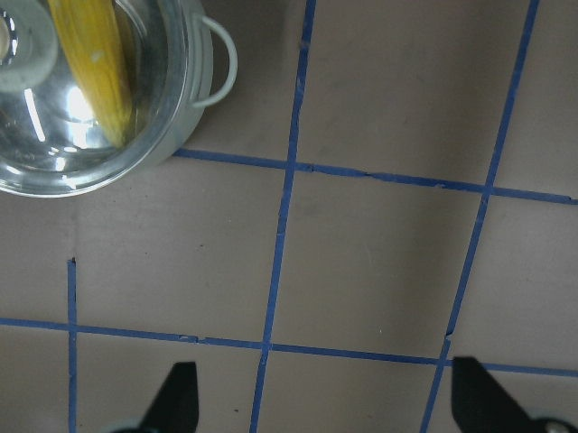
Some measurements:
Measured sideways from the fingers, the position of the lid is 0.183 meters to the left.
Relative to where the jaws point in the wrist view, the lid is 0.166 meters up.
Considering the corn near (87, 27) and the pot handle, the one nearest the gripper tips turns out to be the pot handle.
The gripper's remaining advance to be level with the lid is 0.216 meters.
